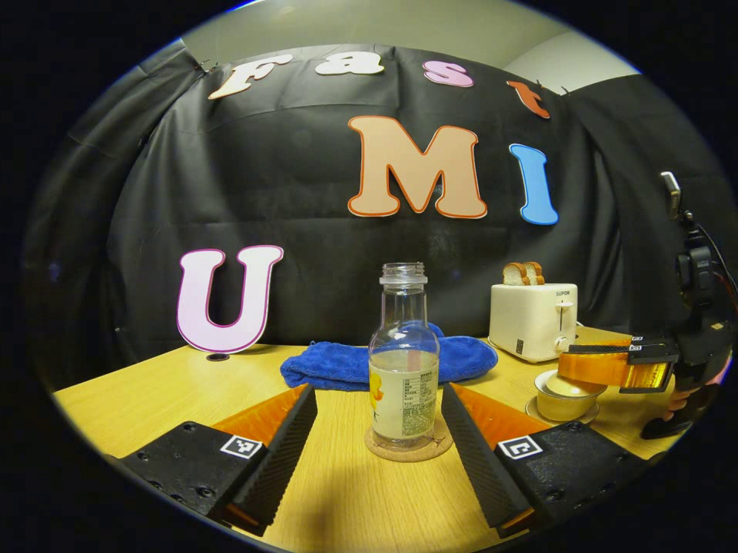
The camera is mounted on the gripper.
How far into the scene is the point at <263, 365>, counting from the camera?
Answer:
I'd say 429 millimeters.
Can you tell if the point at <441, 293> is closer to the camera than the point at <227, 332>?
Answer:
No.
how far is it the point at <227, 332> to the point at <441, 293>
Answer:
Roughly 529 millimeters.
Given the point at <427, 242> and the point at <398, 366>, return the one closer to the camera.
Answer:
The point at <398, 366>, I think.
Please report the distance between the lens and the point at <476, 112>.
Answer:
About 570 millimeters.
